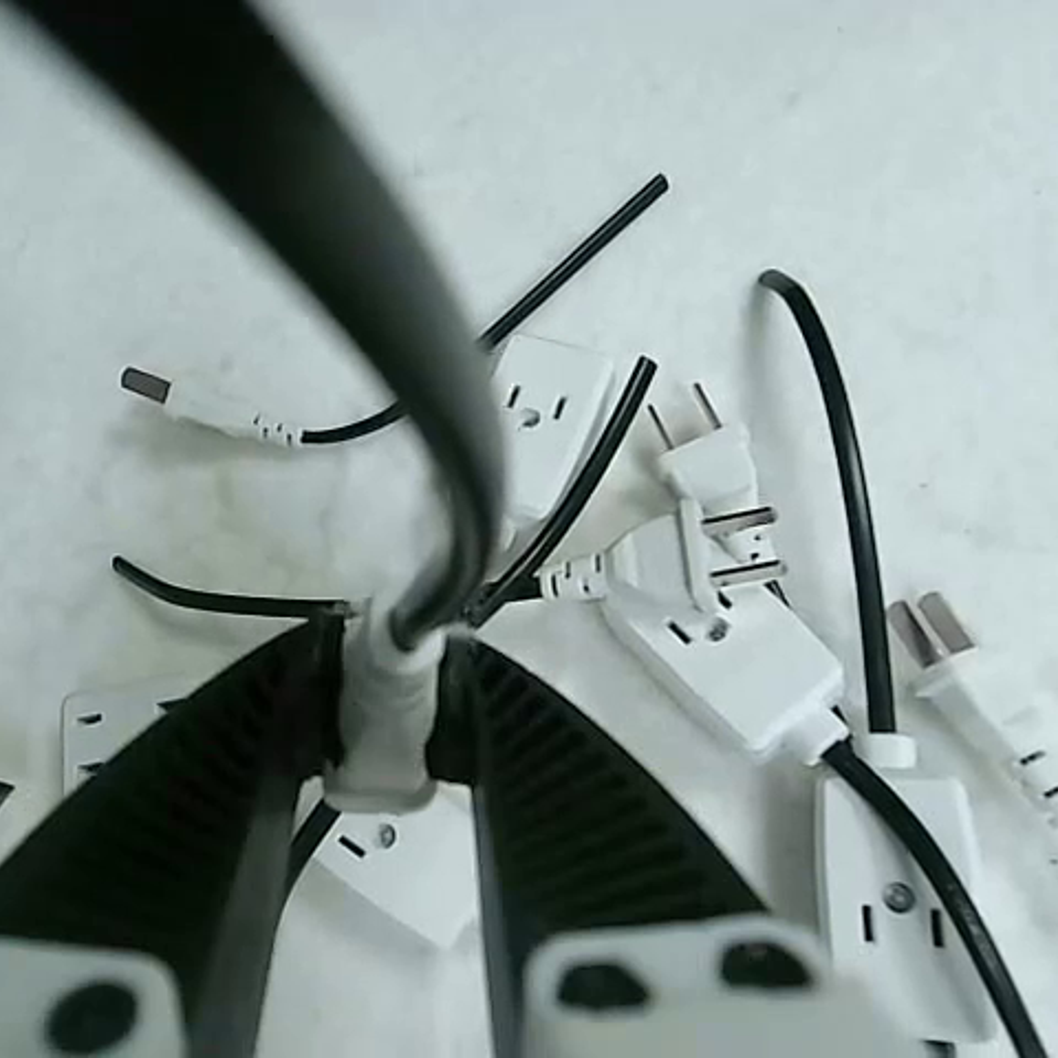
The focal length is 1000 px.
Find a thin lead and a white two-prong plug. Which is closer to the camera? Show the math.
Thin lead: pixel (184, 397), depth ~ 28.3 cm
White two-prong plug: pixel (380, 739), depth ~ 12.6 cm
Compare the depths: 12.6 < 28.3
Closer to the camera: white two-prong plug
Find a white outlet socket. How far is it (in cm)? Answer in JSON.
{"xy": [397, 856], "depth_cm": 22.3}
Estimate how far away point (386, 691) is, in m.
0.12
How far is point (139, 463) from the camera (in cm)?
30.4
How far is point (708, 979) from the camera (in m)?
0.07
